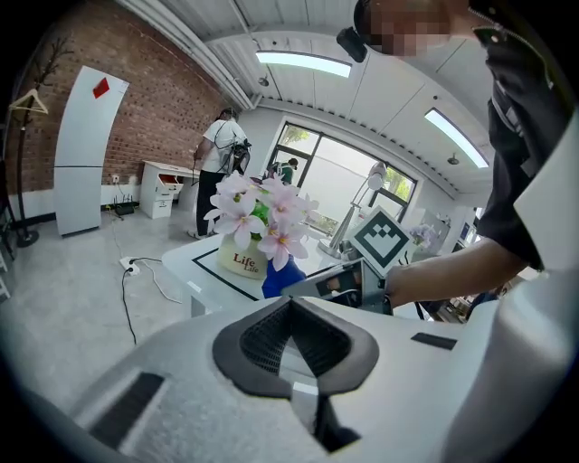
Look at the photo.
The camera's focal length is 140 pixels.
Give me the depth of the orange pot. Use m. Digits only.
no orange pot visible
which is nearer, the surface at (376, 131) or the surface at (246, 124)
surface at (376, 131)
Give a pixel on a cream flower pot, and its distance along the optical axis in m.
(242, 259), 0.24 m
